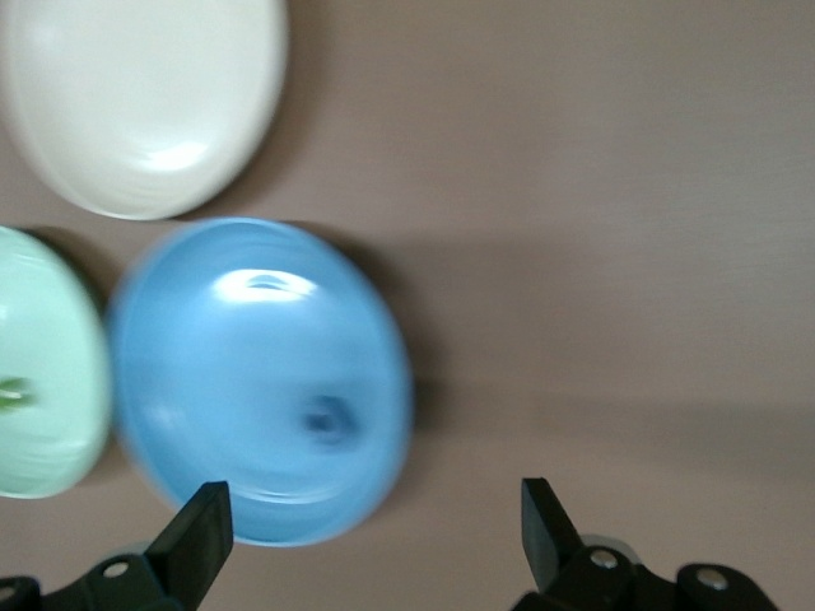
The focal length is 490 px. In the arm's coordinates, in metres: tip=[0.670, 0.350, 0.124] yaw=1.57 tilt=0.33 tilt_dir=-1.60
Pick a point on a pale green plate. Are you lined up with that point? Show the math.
Pale green plate: pixel (55, 376)
Going straight down, the gripper lands at: (462, 388)
Error right in the image ≈ -0.328 m
Error up in the image ≈ -0.014 m (measured parallel to the ground, though from here the point appears above the landing spot)
Image right, in the arm's axes = (cos(yaw), sin(yaw)) = (cos(1.57), sin(1.57)) = (0.001, 1.000)
Image up, in the arm's axes = (-sin(yaw), cos(yaw)) = (-1.000, 0.001)
Move = error right × image right + error up × image up = -0.328 × (0.001, 1.000) + (-0.014) × (-1.000, 0.001) = (0.014, -0.328) m
Goal = tip + move = (0.670, 0.350) + (0.014, -0.328) = (0.684, 0.022) m
Distance to move = √(0.014² + (-0.328)²) = 0.328 m
Lined up (within 0.02 m)? 0.328 ≥ 0.02, so no
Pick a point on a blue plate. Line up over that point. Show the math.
Blue plate: pixel (261, 369)
Going straight down, the gripper lands at: (462, 388)
Error right in the image ≈ -0.131 m
Error up in the image ≈ 0.004 m
Image right, in the arm's axes = (cos(yaw), sin(yaw)) = (cos(1.57), sin(1.57)) = (0.001, 1.000)
Image up, in the arm's axes = (-sin(yaw), cos(yaw)) = (-1.000, 0.001)
Move = error right × image right + error up × image up = -0.131 × (0.001, 1.000) + 0.004 × (-1.000, 0.001) = (-0.004, -0.131) m
Goal = tip + move = (0.670, 0.350) + (-0.004, -0.131) = (0.666, 0.219) m
Distance to move = √((-0.004)² + (-0.131)²) = 0.131 m
Already lined up (within 0.02 m)? 0.131 ≥ 0.02, so no
